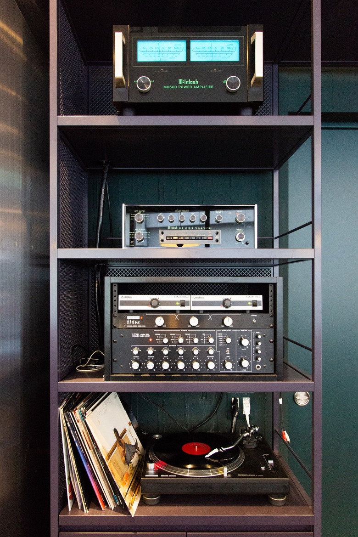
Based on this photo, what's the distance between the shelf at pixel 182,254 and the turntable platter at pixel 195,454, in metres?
I get 0.687 m.

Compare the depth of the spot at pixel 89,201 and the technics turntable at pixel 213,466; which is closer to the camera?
The technics turntable at pixel 213,466, I think.

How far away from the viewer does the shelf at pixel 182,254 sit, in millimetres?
Roughly 1174 mm.

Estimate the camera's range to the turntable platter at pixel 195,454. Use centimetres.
The turntable platter at pixel 195,454 sits about 131.2 cm away.

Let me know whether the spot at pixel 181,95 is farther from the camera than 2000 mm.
no

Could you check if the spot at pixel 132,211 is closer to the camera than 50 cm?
no

